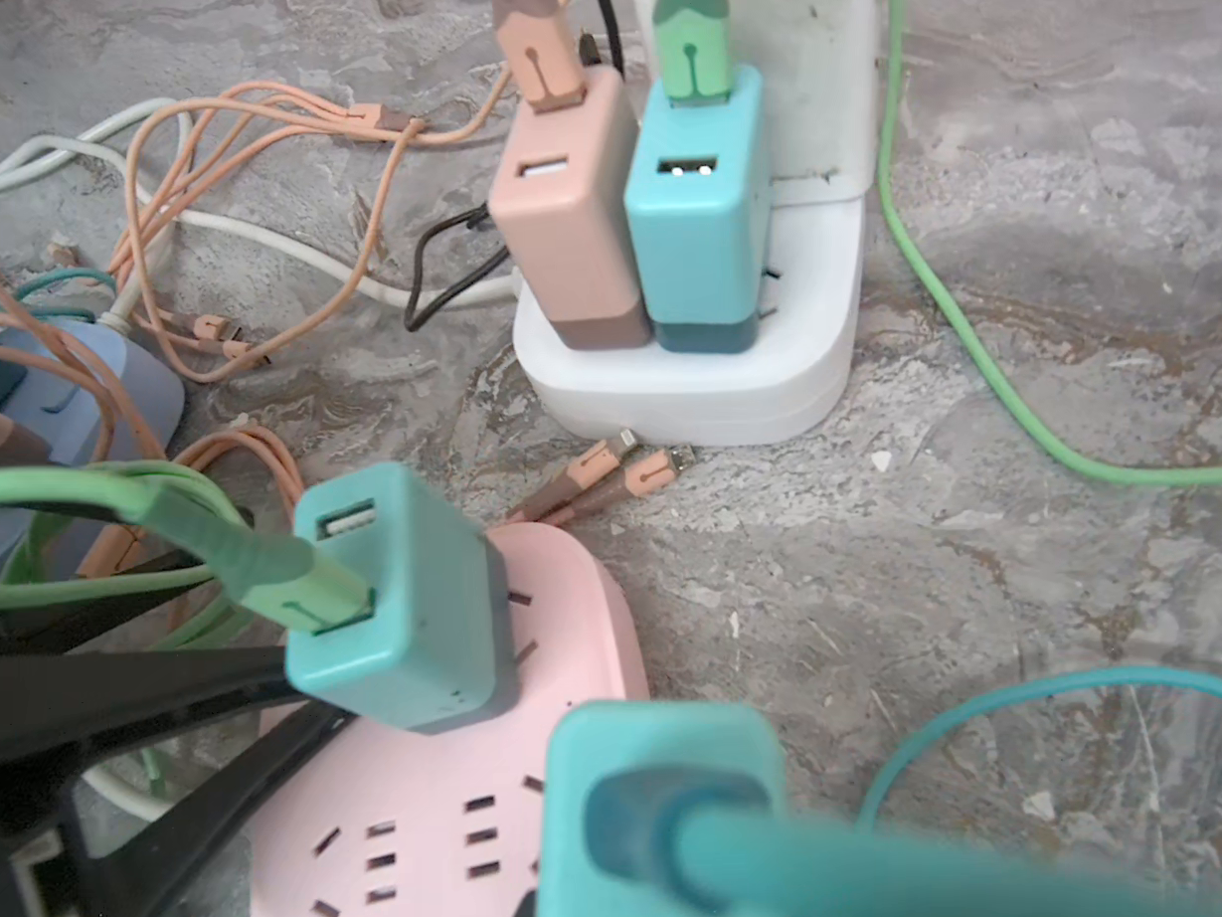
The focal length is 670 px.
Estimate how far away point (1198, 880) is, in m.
0.13
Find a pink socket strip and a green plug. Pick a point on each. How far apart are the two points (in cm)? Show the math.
Pink socket strip: pixel (395, 840), depth ≈ 15.0 cm
Green plug: pixel (693, 3), depth ≈ 12.3 cm
Offset across the image ≈ 16.9 cm
Depth offset = 15.0 - 12.3 = 2.7 cm
Distance = √(offset across the image² + depth offset²) = √(16.9² + 2.7²) = 17.1 cm
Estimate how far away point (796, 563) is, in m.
0.18
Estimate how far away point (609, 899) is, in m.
0.07
